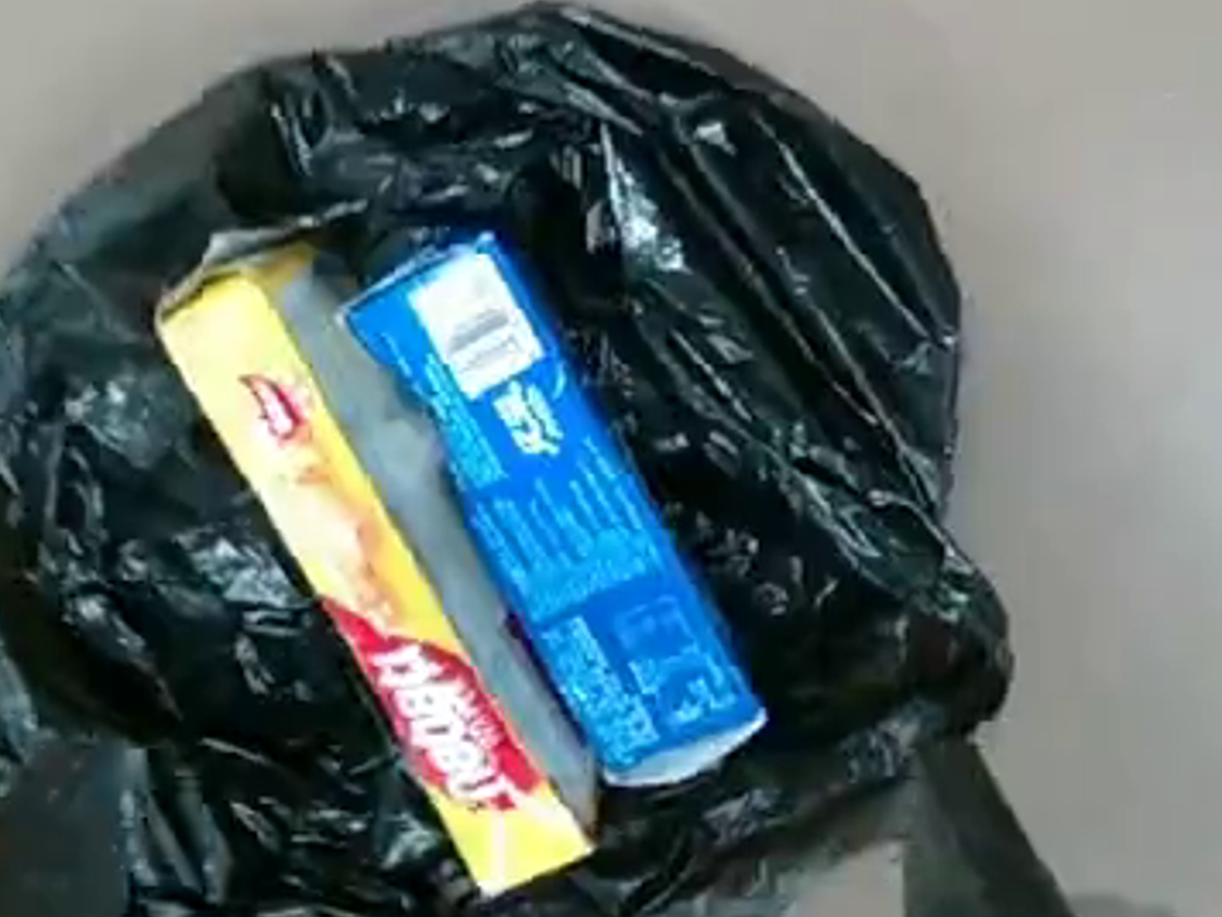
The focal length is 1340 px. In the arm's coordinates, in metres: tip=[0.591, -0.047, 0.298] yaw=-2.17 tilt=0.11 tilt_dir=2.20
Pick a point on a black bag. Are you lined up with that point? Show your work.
Black bag: pixel (743, 273)
Going straight down, the gripper lands at: (613, 296)
Offset right in the picture: about 0.039 m
Offset up in the picture: about 0.008 m
Picture right, in the arm's axes = (cos(yaw), sin(yaw)) = (cos(-2.17), sin(-2.17)) = (-0.564, -0.826)
Picture up, in the arm's axes = (-sin(yaw), cos(yaw)) = (0.826, -0.564)
Move = offset right * picture right + offset up * picture up = 0.039 * (-0.564, -0.826) + 0.008 * (0.826, -0.564) = (-0.015, -0.037) m
New position = tip + move = (0.591, -0.047) + (-0.015, -0.037) = (0.576, -0.084) m
Distance to move = sqrt((-0.015)^2 + (-0.037)^2) = 0.040 m
Lined up (within 0.02 m)? 0.040 >= 0.02, so no
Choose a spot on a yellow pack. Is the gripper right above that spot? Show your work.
Yellow pack: pixel (224, 324)
Going straight down, the gripper lands at: (613, 296)
Offset right in the picture: about -0.103 m
Offset up in the picture: about 0.002 m
Picture right, in the arm's axes = (cos(yaw), sin(yaw)) = (cos(-2.17), sin(-2.17)) = (-0.564, -0.826)
Picture up, in the arm's axes = (-sin(yaw), cos(yaw)) = (0.826, -0.564)
Move = offset right * picture right + offset up * picture up = -0.103 * (-0.564, -0.826) + 0.002 * (0.826, -0.564) = (0.060, 0.084) m
New position = tip + move = (0.591, -0.047) + (0.060, 0.084) = (0.651, 0.037) m
Distance to move = sqrt(0.060^2 + 0.084^2) = 0.103 m
Lined up (within 0.02 m)? 0.103 >= 0.02, so no
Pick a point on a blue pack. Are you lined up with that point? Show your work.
Blue pack: pixel (592, 568)
Going straight down, the gripper lands at: (613, 296)
Offset right in the picture: about -0.006 m
Offset up in the picture: about -0.080 m
Picture right, in the arm's axes = (cos(yaw), sin(yaw)) = (cos(-2.17), sin(-2.17)) = (-0.564, -0.826)
Picture up, in the arm's axes = (-sin(yaw), cos(yaw)) = (0.826, -0.564)
Move = offset right * picture right + offset up * picture up = -0.006 * (-0.564, -0.826) + (-0.080) * (0.826, -0.564) = (-0.063, 0.050) m
New position = tip + move = (0.591, -0.047) + (-0.063, 0.050) = (0.528, 0.003) m
Distance to move = sqrt((-0.063)^2 + 0.050^2) = 0.080 m
Lined up (within 0.02 m)? 0.080 >= 0.02, so no
